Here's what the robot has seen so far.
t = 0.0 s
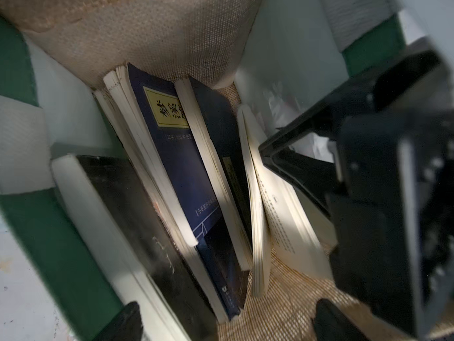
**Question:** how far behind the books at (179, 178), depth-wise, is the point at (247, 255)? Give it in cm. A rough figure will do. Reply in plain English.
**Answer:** Behind the books at (179, 178), at a greater camera distance, sits the point at (247, 255), by 4cm.

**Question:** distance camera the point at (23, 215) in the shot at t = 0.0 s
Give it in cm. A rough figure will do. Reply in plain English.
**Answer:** The point at (23, 215) in the shot at t = 0.0 s lies at roughly 10cm from the camera.

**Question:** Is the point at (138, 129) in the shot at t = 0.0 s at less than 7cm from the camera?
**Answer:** No

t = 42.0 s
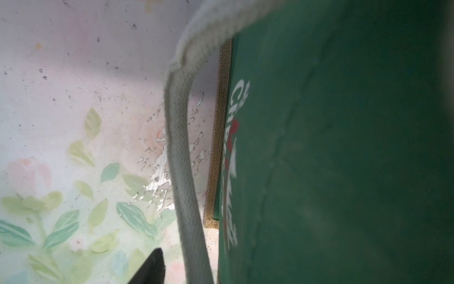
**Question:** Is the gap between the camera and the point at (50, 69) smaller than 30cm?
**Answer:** Yes

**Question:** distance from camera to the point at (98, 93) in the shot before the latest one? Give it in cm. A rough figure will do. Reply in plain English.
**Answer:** The z-distance from the camera to the point at (98, 93) in the shot before the latest one is 17cm.

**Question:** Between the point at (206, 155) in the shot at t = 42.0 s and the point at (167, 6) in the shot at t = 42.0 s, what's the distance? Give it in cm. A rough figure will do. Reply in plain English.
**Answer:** The segment joining the point at (206, 155) in the shot at t = 42.0 s and the point at (167, 6) in the shot at t = 42.0 s has a length of 16cm.

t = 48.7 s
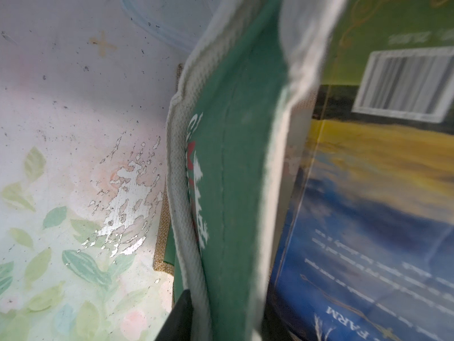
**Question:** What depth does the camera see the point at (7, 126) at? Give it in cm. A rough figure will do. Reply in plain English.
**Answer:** The camera is separated from the point at (7, 126) by 17cm.

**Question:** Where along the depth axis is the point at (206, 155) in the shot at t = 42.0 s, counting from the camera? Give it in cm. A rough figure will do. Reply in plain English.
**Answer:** From the lens, the point at (206, 155) in the shot at t = 42.0 s is about 24cm away.

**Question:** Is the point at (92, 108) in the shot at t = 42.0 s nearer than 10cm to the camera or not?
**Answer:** No

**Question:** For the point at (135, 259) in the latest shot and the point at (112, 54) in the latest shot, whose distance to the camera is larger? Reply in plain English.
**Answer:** Between the point at (135, 259) in the latest shot and the point at (112, 54) in the latest shot, the more distant from the lens is the point at (135, 259) in the latest shot.

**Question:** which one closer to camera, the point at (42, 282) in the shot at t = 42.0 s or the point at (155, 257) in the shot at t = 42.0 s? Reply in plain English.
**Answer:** Of the point at (42, 282) in the shot at t = 42.0 s and the point at (155, 257) in the shot at t = 42.0 s, nearest the camera position is the point at (155, 257) in the shot at t = 42.0 s.

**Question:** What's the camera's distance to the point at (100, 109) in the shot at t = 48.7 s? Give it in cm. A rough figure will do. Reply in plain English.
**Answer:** Relative to the camera, the point at (100, 109) in the shot at t = 48.7 s sits at a depth of 21cm.

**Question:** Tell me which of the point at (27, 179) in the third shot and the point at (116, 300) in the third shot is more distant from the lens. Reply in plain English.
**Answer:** As for the point at (27, 179) in the third shot and the point at (116, 300) in the third shot, the farther away is the point at (116, 300) in the third shot.

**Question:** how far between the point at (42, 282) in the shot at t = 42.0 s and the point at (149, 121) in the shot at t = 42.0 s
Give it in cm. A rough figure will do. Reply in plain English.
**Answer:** distance from the point at (42, 282) in the shot at t = 42.0 s to the point at (149, 121) in the shot at t = 42.0 s is roughly 22cm

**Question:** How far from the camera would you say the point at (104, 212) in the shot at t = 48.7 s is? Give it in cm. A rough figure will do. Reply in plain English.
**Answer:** The estimated depth of the point at (104, 212) in the shot at t = 48.7 s from the camera is 22cm.

